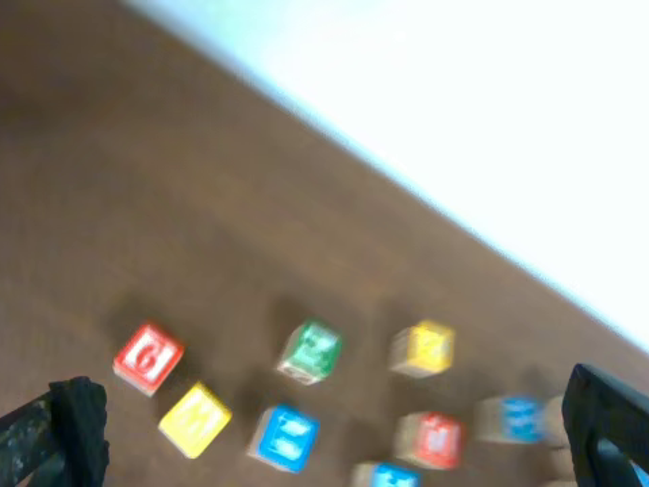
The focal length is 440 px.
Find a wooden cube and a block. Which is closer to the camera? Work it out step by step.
Wooden cube: pixel (430, 430), depth ≈ 31.9 cm
Block: pixel (192, 424), depth ≈ 26.7 cm
Compare the depths: 26.7 < 31.9
Closer: block
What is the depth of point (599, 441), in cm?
7.9
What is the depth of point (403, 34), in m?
0.334
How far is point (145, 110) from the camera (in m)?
0.387
